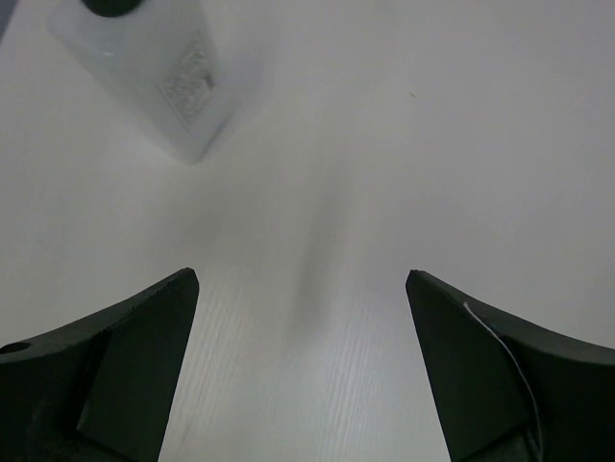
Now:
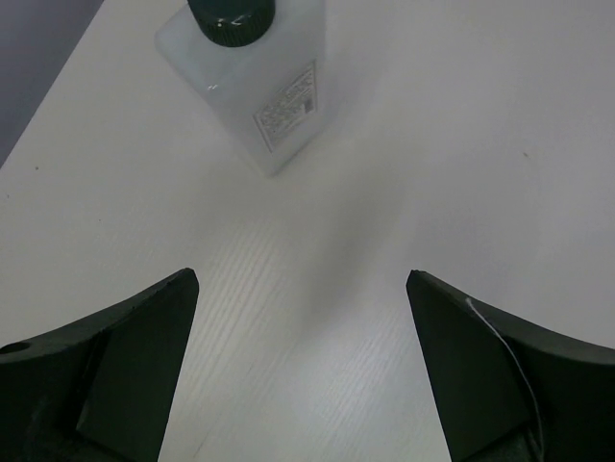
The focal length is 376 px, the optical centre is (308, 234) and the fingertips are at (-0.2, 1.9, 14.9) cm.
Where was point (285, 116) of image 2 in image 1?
[190, 92]
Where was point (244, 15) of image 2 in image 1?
out of view
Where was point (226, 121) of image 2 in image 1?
[131, 92]
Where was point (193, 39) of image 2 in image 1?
[80, 17]
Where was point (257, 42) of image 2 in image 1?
[136, 11]
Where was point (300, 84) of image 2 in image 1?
[193, 56]
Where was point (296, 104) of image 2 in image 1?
[196, 78]
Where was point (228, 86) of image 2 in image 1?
[122, 53]
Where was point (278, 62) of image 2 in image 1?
[162, 28]
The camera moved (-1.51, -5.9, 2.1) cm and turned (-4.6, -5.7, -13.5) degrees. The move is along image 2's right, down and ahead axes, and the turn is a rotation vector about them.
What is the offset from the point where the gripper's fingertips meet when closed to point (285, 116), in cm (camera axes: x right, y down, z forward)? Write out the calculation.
Same point in image 1: (190, 92)
Lens distortion: small
With the camera's turn undone = (190, 92) rotated by (4.6, 5.7, 13.5) degrees = (266, 40)
Parallax in y = 40 - 116 = -76 px
Pixels from centre = 40 - 234 = -194 px
Depth = (focal length · move down - pixels from centre · move ahead) / parallax = (376 · (-5.9) - (-194) · 2.1) / (-76) = (-2218.4 - (-407.4)) / (-76) = -1811 / (-76) = 23.8 cm
Right of the camera = (x - centre x) · depth / focal length = (285 - 308) · 23.8 / 376 = -1.5 cm
Down from the camera = (y - centre y) · depth / focal length = (116 - 234) · 23.8 / 376 = -7.5 cm
Offset = (right, down, depth) - fingertips = (-1.5, -7.5, 23.8) - (-0.2, 1.9, 14.9) = (-1.3, -9.4, 8.9) cm
Between the fingers? no
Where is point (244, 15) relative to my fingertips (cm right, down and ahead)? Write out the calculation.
Same point in image 1: out of view, so can't triangulate
Depth ≈ 14.8 cm
Right of the camera = (x - centre x) · depth / focal length = (244 - 308) · 14.8 / 376 = -2.5 cm
Down from the camera = (y - centre y) · depth / focal length = (15 - 234) · 14.8 / 376 = -8.6 cm
Offset = (right, down, depth) - fingertips = (-2.5, -8.6, 14.8) - (-0.2, 1.9, 14.9) = (-2.3, -10.5, -0.1) cm
Between the fingers? no
